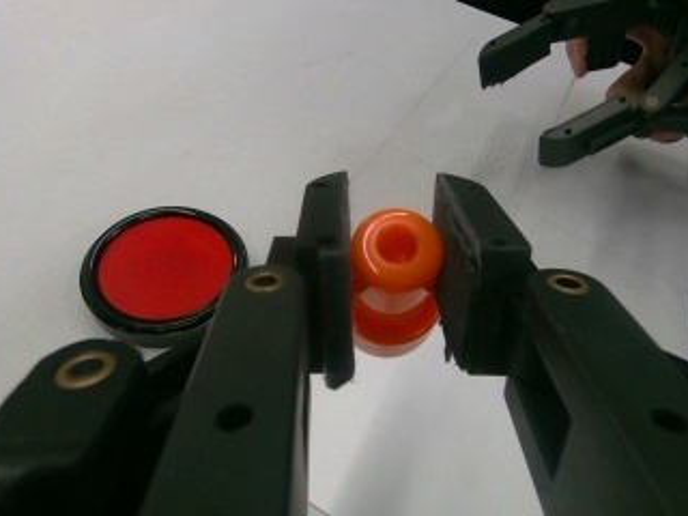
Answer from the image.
If a tool sweeps the red disc at [164, 271] leftward in the camera image, does the red disc at [164, 271] get closer to the small orange bottle at [394, 252]?
Answer:
No.
Would the red disc at [164, 271] need a longer hook than the small orange bottle at [394, 252] to pull it in to the camera?
Answer:
Yes.
If this photo were rotated 90 degrees clockwise, would the small orange bottle at [394, 252] end up above or below the red disc at [164, 271]?
Answer:
Below.
Applying a synthetic depth-of-field filter focused right near the lens, which would lose more detail, the small orange bottle at [394, 252] or the red disc at [164, 271]?
Answer:
The red disc.
